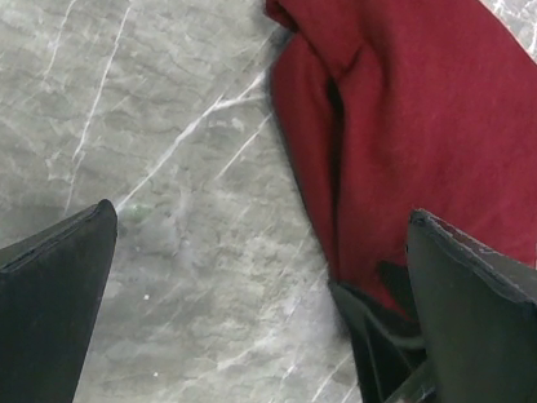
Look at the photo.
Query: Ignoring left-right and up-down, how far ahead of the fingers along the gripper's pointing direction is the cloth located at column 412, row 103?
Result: about 10.6 cm
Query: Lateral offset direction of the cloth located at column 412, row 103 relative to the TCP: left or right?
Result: right
